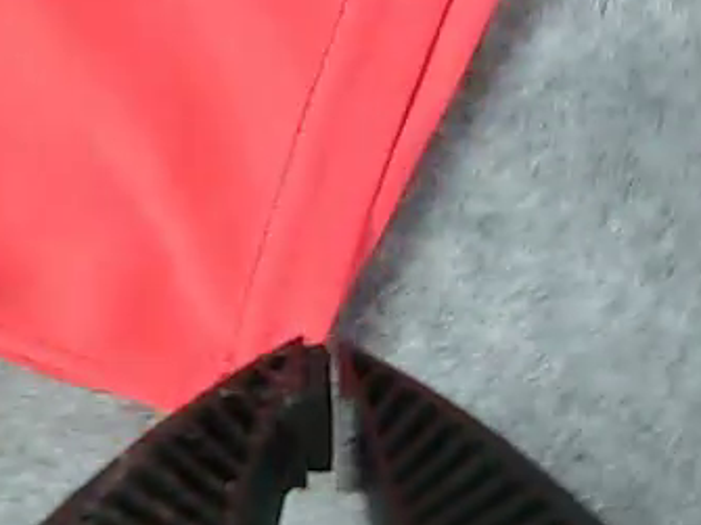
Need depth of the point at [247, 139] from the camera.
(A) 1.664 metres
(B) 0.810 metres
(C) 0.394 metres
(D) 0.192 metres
(D) 0.192 metres
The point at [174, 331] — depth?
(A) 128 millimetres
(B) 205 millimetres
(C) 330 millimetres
(B) 205 millimetres
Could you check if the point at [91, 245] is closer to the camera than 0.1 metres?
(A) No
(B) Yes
(A) No
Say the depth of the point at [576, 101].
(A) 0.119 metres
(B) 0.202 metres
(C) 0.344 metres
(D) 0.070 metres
(B) 0.202 metres
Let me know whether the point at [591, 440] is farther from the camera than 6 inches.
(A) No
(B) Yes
(B) Yes
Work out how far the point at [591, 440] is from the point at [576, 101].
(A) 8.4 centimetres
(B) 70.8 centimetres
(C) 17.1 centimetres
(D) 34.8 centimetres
(A) 8.4 centimetres
